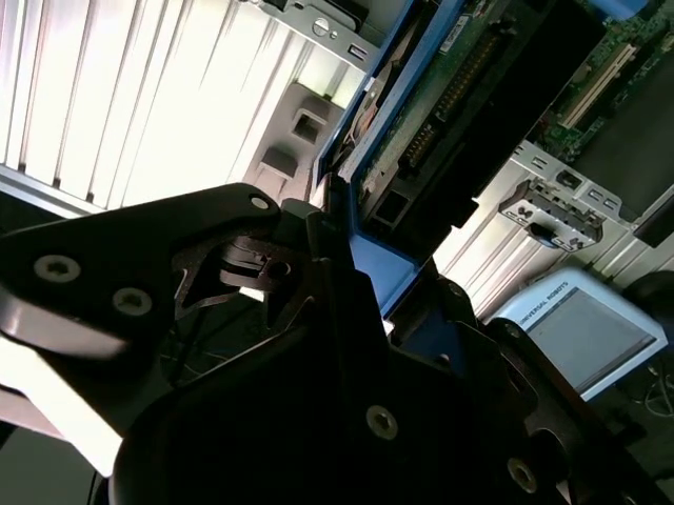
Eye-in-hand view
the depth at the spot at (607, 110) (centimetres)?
42 cm
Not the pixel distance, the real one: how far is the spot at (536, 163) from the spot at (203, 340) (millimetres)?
1543 mm
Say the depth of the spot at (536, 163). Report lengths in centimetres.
29 cm
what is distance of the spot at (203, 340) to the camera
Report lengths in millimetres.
1625 mm
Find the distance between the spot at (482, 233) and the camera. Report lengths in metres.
0.52 m
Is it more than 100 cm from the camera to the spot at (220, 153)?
no
